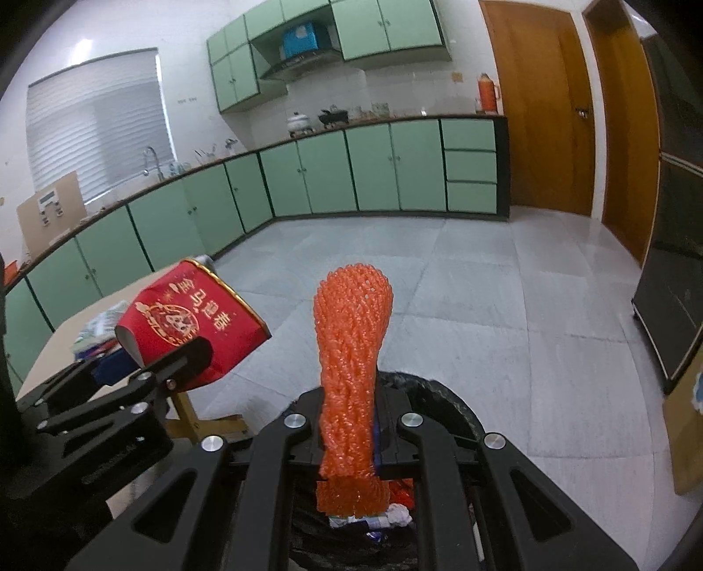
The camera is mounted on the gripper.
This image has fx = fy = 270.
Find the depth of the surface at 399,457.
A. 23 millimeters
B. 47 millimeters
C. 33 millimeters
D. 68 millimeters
D. 68 millimeters
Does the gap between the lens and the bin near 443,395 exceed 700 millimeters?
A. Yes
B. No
B. No
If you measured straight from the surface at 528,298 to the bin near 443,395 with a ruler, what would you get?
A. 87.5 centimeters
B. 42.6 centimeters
A. 87.5 centimeters
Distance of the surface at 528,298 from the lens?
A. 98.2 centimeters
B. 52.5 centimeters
A. 98.2 centimeters
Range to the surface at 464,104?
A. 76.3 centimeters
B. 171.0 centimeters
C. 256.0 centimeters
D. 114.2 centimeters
B. 171.0 centimeters
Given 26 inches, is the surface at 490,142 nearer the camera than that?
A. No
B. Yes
A. No
